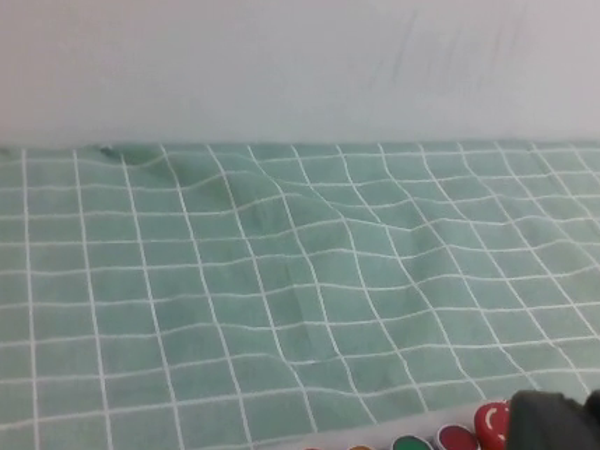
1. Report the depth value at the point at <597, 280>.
The z-distance from the camera to the point at <597, 280> is 785 millimetres.
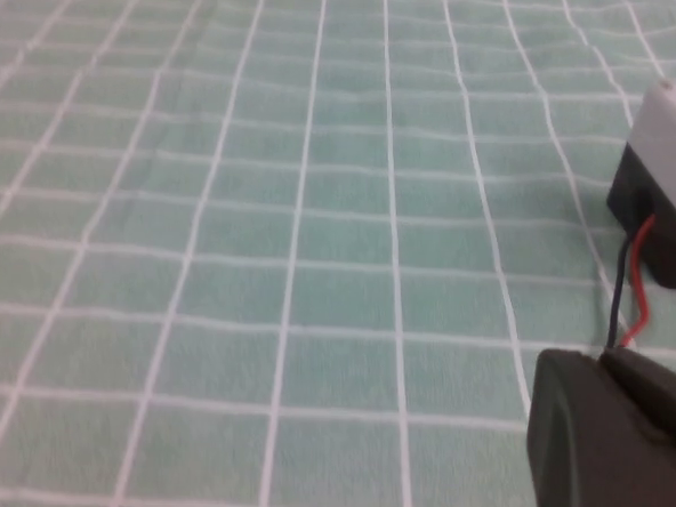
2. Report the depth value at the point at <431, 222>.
The z-distance from the camera to the point at <431, 222> is 347 millimetres.
